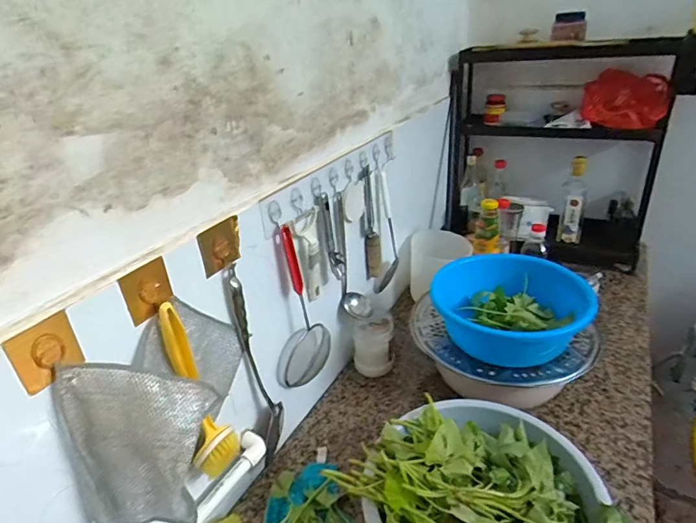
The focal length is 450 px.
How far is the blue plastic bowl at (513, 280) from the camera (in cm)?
80.0
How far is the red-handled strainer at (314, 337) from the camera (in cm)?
77.3
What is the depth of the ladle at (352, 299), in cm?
89.1
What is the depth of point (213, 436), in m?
0.536
